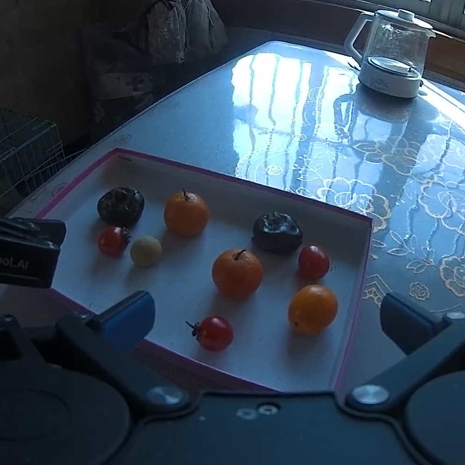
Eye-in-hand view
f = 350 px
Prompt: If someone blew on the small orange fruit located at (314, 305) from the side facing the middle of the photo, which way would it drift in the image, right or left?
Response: right

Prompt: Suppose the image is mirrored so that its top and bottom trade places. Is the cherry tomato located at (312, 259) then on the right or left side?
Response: right

